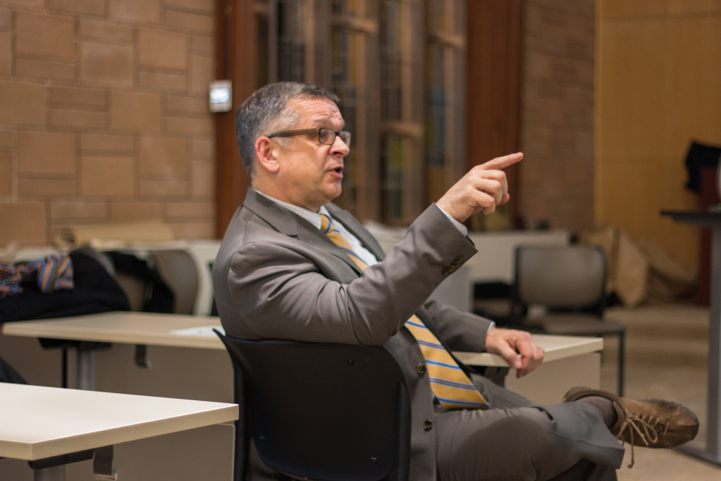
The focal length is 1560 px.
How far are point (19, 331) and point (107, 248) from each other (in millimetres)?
2746

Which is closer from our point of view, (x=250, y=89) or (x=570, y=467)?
(x=570, y=467)

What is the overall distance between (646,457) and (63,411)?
430cm

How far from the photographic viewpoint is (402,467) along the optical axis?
3.10 metres

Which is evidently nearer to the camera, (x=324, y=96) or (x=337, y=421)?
(x=337, y=421)

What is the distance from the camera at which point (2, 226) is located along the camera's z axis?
767 cm

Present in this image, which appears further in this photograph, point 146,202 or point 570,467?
point 146,202

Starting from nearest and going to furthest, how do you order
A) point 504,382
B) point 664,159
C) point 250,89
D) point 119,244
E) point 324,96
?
point 324,96 → point 504,382 → point 119,244 → point 250,89 → point 664,159

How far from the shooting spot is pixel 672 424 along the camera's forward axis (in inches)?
155

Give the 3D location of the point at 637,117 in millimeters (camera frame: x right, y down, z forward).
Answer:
(2938, -1305, 16531)

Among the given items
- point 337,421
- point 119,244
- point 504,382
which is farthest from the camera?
point 119,244

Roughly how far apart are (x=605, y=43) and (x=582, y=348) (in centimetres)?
1302

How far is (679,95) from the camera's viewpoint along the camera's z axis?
53.0ft

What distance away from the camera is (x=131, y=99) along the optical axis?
8.75 m

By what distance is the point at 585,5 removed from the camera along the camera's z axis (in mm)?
16250

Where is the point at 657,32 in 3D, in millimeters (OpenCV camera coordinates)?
(3104, -2170, 16281)

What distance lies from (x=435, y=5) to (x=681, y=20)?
4205mm

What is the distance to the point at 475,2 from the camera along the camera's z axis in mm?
13555

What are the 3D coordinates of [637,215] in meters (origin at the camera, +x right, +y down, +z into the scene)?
(2.94, -0.27, 16.53)

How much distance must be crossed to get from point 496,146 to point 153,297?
783 centimetres

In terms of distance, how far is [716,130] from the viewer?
51.9 feet

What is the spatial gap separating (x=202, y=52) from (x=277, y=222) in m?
6.09

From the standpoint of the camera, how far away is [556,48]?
15.4 metres
